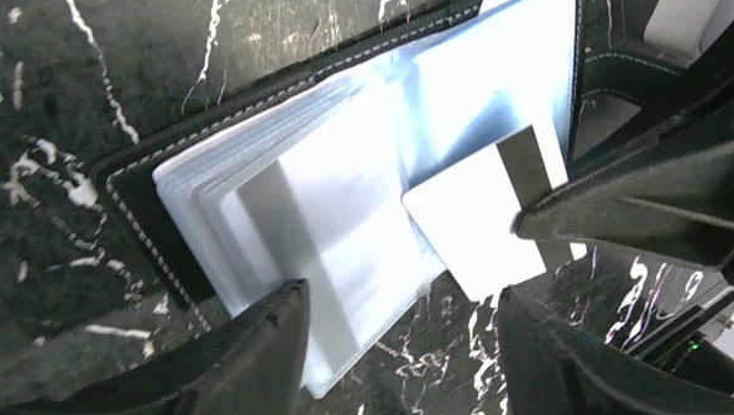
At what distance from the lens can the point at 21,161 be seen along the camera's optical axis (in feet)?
0.386

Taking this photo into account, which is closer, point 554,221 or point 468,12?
point 468,12

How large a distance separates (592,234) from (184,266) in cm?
14.3

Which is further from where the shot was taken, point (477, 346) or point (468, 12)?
point (477, 346)

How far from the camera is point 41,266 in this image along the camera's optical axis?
13.1 centimetres

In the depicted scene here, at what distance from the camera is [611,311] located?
0.353 meters

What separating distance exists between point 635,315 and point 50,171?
39.1cm

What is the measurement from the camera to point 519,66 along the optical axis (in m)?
0.170

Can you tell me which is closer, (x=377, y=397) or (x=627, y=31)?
(x=627, y=31)

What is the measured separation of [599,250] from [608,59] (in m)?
0.126

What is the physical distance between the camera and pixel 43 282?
13.3 centimetres

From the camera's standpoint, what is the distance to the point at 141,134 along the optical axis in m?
0.128

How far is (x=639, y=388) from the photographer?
0.236ft

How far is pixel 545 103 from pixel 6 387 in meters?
0.181

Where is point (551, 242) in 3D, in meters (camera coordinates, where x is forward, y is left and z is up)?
(0.208, -0.074, -0.014)

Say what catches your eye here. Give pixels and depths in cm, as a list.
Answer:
- sleeve (340, 210): 15.5 cm
- open holder (124, 193): 13.0 cm
- card (470, 231): 19.3 cm

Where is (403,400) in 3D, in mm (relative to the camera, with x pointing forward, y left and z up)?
(256, -18, -94)

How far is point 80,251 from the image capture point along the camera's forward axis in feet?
0.439
